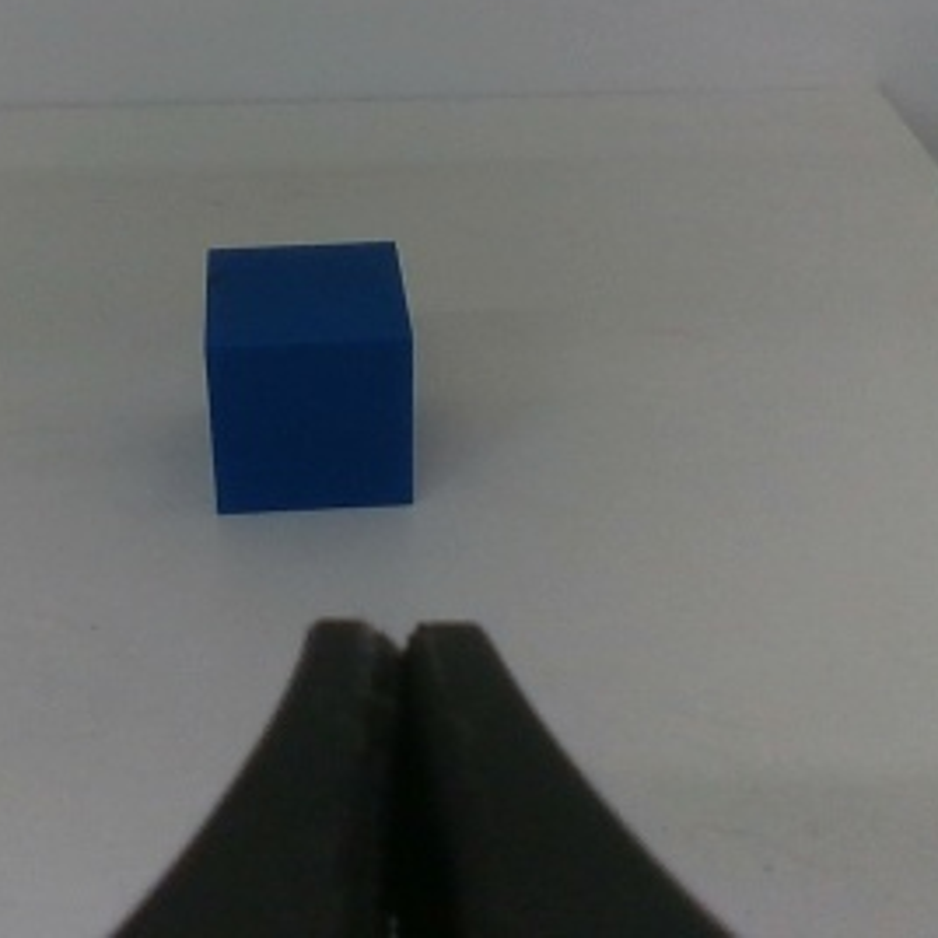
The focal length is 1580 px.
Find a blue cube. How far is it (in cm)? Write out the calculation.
Pixel: (309, 383)
Edges: (304, 248), (315, 510)
Size in pixels = sqrt((315 - 304)**2 + (510 - 248)**2) = 262 px
Actual size ~ 6.8 cm
Distance from the camera = focal length * actual size / size in pixels = 1580 * 6.8 / 262 = 41.0 cm
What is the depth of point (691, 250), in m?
0.527
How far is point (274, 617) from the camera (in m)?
0.369
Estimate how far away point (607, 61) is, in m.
0.650
